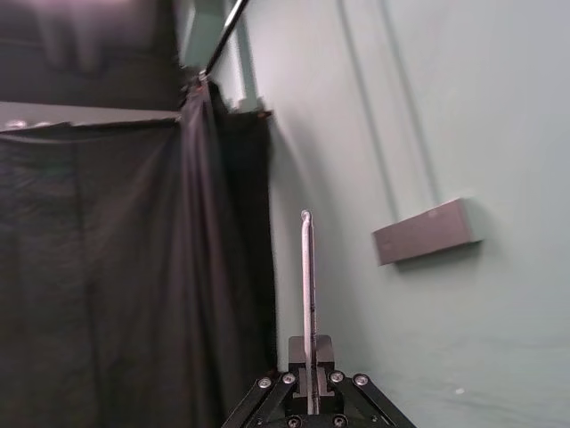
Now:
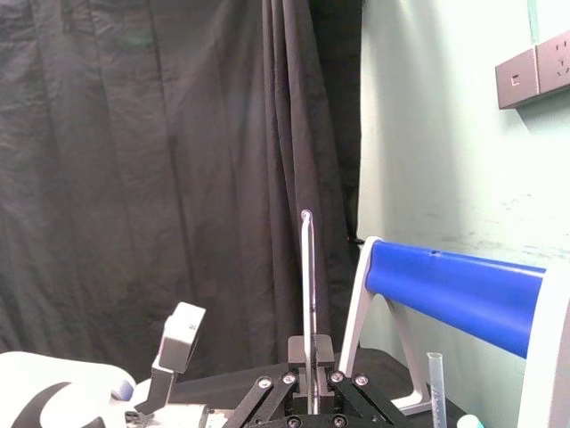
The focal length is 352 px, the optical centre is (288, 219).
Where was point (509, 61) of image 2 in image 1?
[381, 230]
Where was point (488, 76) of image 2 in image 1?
[369, 235]
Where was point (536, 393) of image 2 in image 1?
out of view
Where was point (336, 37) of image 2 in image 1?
[248, 189]
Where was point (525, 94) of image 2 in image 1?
[395, 256]
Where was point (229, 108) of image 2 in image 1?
[150, 253]
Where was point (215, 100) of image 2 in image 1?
[137, 246]
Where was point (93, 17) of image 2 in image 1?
[14, 172]
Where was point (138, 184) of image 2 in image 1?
[47, 337]
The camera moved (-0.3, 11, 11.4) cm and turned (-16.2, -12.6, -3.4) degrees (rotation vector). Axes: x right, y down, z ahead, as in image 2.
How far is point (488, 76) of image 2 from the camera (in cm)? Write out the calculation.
Same point in image 1: (369, 235)
Lens distortion: small
With the camera's turn undone = (369, 235) rotated by (16.2, 12.6, 3.4) degrees = (462, 139)
Disparity in y = 139 − 76 = 63 px
Pixels from centre = 139 − 219 = -80 px
Depth = (focal length × move down − pixels from centre × move ahead) ÷ disparity = (352 × 11 − (-80) × 11.4) ÷ 63 = (3872 − (-912)) ÷ 63 = 4784 ÷ 63 = 75.9 cm
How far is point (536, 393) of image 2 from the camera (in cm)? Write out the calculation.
Same point in image 1: out of view, so can't triangulate
Depth by eye ≈ 24.3 cm
